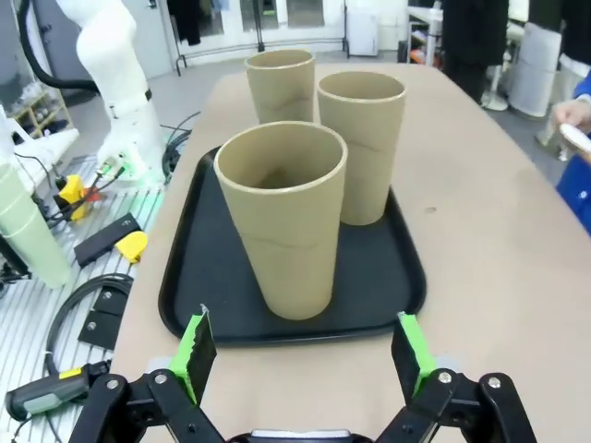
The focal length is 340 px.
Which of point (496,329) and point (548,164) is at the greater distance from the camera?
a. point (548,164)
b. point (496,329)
a

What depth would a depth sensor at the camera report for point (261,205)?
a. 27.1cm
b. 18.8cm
b

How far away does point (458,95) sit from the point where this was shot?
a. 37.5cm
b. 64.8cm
b

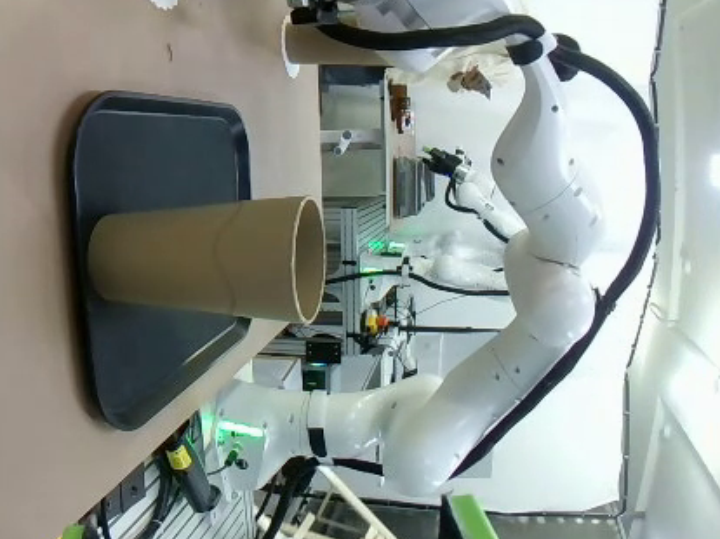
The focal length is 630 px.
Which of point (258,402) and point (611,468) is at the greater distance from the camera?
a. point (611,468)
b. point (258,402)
a

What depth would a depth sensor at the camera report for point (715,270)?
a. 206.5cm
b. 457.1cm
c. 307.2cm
c

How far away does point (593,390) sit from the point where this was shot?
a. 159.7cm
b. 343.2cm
b

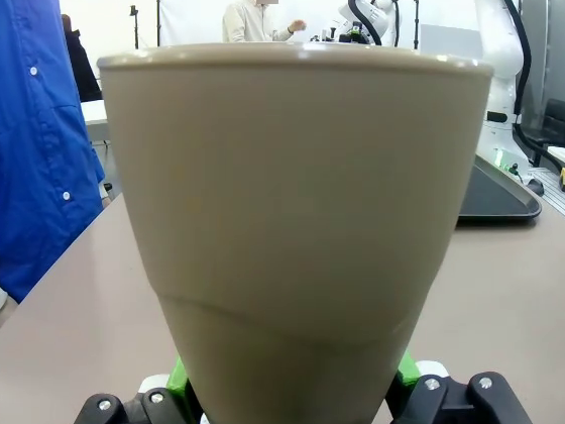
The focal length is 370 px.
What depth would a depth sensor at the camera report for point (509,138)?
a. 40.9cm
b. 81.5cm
b

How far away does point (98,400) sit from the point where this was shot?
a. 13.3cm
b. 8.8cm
b

